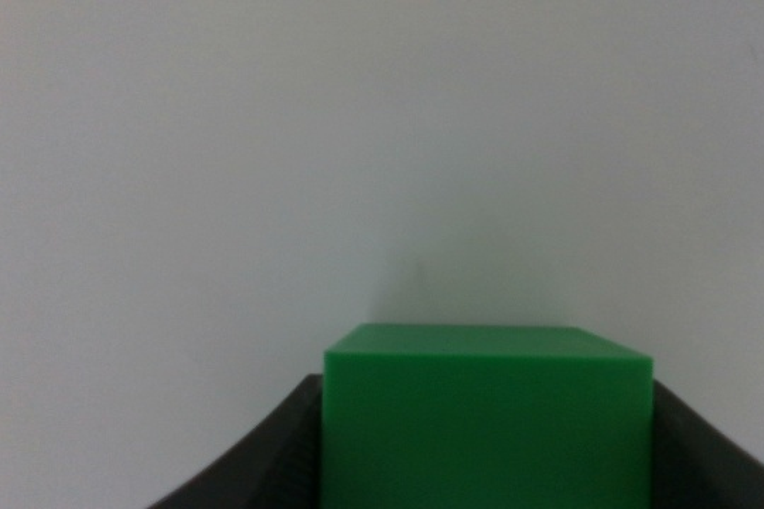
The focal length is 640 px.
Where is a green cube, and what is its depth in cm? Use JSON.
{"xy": [490, 417], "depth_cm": 10.3}
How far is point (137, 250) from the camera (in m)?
0.148
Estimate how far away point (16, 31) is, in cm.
14.4
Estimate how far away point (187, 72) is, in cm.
14.7
